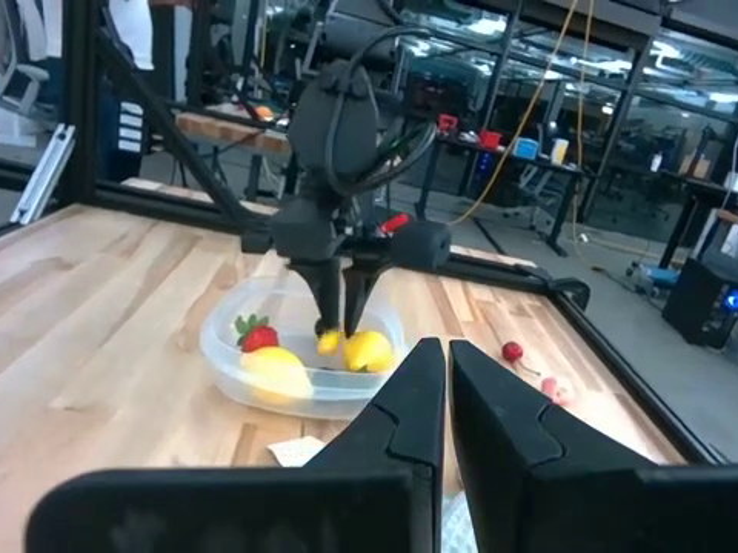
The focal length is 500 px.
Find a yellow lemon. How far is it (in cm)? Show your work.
Position in the image: (274, 366)
Edge pixels: (251, 384), (304, 367)
Size in pixels = √((304 − 251)² + (384 − 367)²) = 56 px
True size ≈ 4.1 cm
Depth = focal length × true size ÷ size in pixels = 500 × 4.1 ÷ 56 = 36.6 cm
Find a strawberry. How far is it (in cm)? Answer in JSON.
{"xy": [255, 335], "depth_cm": 42.6}
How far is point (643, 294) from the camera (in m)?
3.883
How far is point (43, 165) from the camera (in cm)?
63.5
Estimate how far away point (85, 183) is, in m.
0.696
